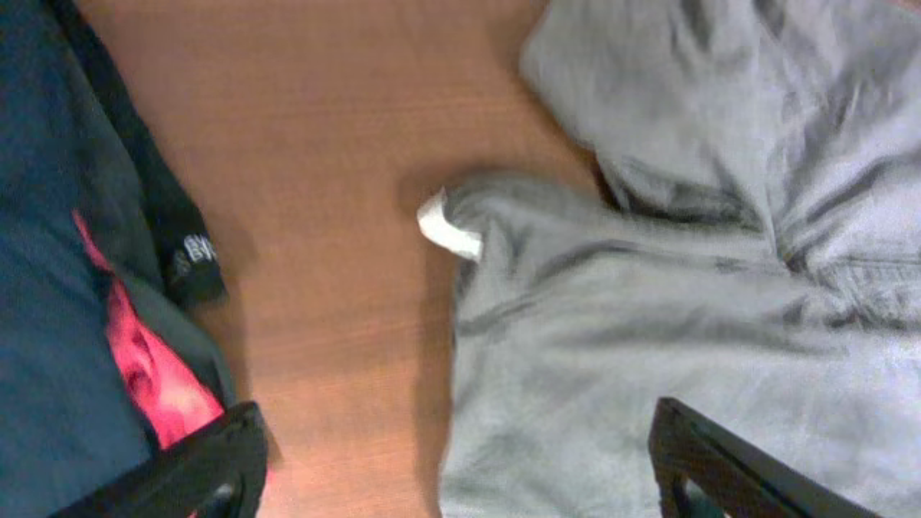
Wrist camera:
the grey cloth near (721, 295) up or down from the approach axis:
down
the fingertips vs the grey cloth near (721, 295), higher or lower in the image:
lower
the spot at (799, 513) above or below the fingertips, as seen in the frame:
below
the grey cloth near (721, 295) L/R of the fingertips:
right
